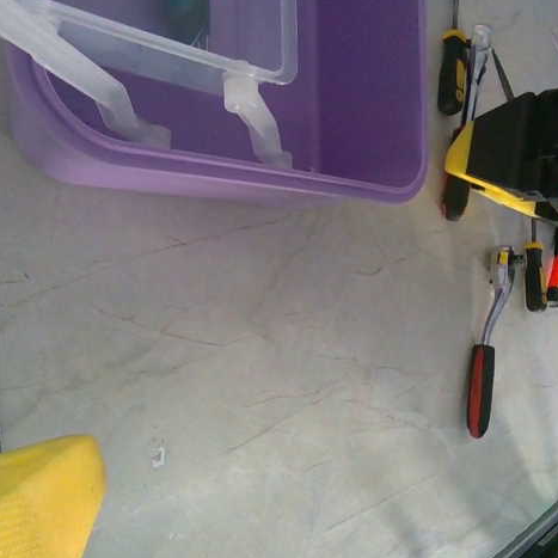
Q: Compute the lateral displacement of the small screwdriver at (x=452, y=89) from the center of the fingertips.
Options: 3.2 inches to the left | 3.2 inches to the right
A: 3.2 inches to the right
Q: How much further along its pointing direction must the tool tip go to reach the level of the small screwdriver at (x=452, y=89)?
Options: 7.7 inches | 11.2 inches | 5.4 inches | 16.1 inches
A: 11.2 inches
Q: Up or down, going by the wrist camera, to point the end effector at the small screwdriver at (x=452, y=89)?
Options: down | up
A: up
